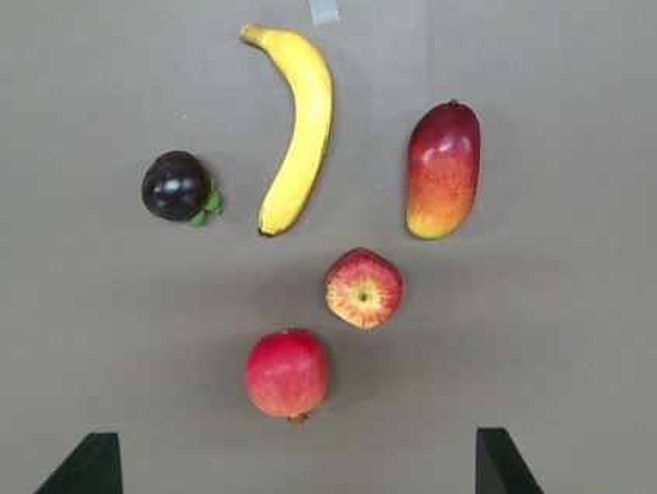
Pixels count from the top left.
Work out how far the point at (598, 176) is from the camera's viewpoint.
Estimated at 55.7 cm.
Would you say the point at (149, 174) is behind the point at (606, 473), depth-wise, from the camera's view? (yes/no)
No
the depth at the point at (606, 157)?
It's about 55.4 cm away.
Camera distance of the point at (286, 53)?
That's 51.5 cm.
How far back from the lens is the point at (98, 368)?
61.0 cm from the camera.
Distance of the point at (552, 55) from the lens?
Somewhere near 53.7 cm.
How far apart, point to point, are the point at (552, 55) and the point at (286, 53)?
That's roughly 24.2 cm.
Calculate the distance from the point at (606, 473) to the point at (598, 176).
Somewhere around 30.5 cm.
